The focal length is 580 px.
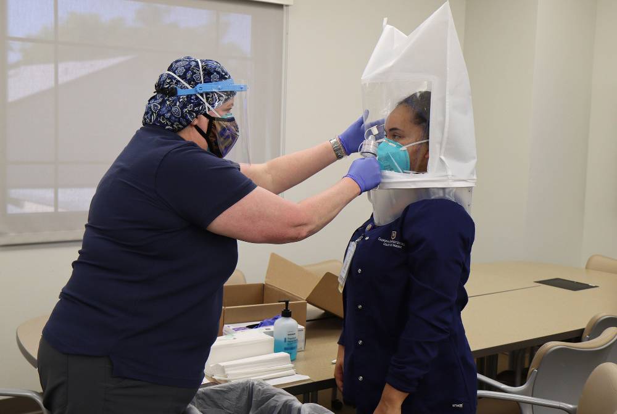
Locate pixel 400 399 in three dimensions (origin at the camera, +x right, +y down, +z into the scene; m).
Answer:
(0.23, 0.48, 1.46)

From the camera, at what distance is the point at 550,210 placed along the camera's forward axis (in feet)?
15.6

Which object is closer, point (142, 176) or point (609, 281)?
point (142, 176)

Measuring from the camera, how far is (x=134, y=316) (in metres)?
1.37

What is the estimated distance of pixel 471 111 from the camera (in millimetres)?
1541

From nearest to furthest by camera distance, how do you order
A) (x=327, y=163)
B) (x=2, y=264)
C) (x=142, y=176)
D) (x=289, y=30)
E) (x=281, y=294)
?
(x=142, y=176)
(x=327, y=163)
(x=281, y=294)
(x=2, y=264)
(x=289, y=30)

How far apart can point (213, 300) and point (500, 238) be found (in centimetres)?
386

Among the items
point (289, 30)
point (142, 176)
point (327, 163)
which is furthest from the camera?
point (289, 30)

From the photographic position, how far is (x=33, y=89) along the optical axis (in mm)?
3307

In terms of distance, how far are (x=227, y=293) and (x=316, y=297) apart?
16.1 inches

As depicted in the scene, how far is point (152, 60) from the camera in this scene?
12.0ft

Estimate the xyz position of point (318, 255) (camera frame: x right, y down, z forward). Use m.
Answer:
(0.08, 0.37, 4.44)

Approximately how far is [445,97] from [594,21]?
13.3ft

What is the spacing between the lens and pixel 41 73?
10.9 ft

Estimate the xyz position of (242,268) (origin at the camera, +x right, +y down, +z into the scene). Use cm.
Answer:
(-46, 43, 410)

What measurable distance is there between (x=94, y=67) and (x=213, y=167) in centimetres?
246

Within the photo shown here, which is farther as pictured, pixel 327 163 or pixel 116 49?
pixel 116 49

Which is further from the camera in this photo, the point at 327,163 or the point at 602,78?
the point at 602,78

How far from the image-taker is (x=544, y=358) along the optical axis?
2.13m

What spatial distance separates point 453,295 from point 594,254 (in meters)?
3.61

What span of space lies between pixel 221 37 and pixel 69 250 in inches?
65.6

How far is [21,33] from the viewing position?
3.25 meters

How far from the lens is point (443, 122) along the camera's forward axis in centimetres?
150
